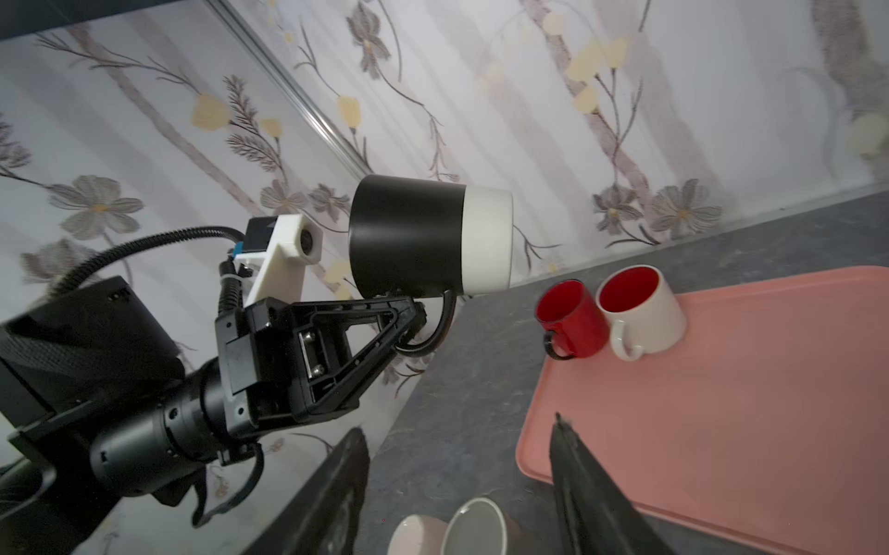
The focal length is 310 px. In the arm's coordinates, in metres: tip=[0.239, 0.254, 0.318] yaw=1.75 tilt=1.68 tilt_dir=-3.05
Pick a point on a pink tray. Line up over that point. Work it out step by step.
Pink tray: at (736, 430)
Going straight down, the gripper lands: below the picture
Error right in the picture: about 0.105 m
Error up in the picture: about 0.163 m
Picture right, in the arm's axes = (cos(yaw), sin(yaw)) = (cos(1.75), sin(1.75)) = (-0.178, 0.984)
Picture up, in the arm's axes = (-sin(yaw), cos(yaw)) = (-0.984, -0.178)
Move = error right * picture right + error up * picture up = 0.105 * (-0.178, 0.984) + 0.163 * (-0.984, -0.178) = (-0.179, 0.074) m
New position = tip + move = (0.239, 0.254) + (-0.179, 0.074) = (0.060, 0.328) m
Length of the move = sqrt((-0.179)^2 + 0.074^2) = 0.194 m
Lined up before moving (within 0.02 m)? 0.194 >= 0.02, so no
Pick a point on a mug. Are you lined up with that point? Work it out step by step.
Mug: at (649, 313)
Going straight down, the gripper lands: below the picture
Error right in the picture: about 0.120 m
Error up in the picture: about 0.269 m
Picture right, in the arm's axes = (cos(yaw), sin(yaw)) = (cos(1.75), sin(1.75)) = (-0.178, 0.984)
Picture up, in the arm's axes = (-sin(yaw), cos(yaw)) = (-0.984, -0.178)
Move = error right * picture right + error up * picture up = 0.120 * (-0.178, 0.984) + 0.269 * (-0.984, -0.178) = (-0.286, 0.070) m
New position = tip + move = (0.239, 0.254) + (-0.286, 0.070) = (-0.047, 0.324) m
Length of the move = sqrt((-0.286)^2 + 0.070^2) = 0.294 m
Lined up (within 0.02 m)? 0.294 >= 0.02, so no
